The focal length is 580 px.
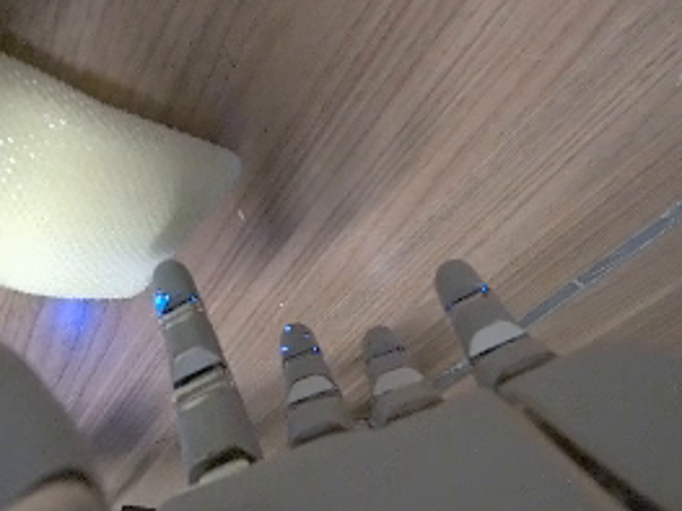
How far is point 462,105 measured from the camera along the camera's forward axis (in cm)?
22.9

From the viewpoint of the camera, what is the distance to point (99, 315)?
0.247 metres

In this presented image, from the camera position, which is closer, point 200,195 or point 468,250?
point 200,195

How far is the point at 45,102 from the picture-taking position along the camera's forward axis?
148 mm

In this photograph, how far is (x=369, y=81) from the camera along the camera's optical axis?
203 mm

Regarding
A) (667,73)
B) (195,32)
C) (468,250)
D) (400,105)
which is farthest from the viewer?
(468,250)

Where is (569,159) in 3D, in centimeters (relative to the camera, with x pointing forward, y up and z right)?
(28.1, 3.7, 9.7)

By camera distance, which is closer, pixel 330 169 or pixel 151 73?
pixel 151 73

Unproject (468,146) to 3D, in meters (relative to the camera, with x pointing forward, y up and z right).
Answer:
(0.249, 0.039, 0.048)

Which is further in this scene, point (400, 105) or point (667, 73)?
point (667, 73)

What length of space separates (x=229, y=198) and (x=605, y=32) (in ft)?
0.465

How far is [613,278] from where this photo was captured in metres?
0.396

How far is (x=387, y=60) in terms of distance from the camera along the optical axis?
200mm

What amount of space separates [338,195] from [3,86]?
13.4cm

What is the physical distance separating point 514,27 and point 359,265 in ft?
0.389

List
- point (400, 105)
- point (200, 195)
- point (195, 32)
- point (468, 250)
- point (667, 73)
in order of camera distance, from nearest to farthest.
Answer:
point (195, 32), point (200, 195), point (400, 105), point (667, 73), point (468, 250)

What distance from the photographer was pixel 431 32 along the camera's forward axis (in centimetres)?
19.8

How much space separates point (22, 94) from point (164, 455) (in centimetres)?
31.0

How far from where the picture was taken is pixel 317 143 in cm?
21.6

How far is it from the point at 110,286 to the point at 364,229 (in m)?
0.117

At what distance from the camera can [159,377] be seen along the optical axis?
12.12 inches

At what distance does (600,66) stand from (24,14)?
201mm

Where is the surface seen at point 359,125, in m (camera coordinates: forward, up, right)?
(0.217, 0.042, 0.005)
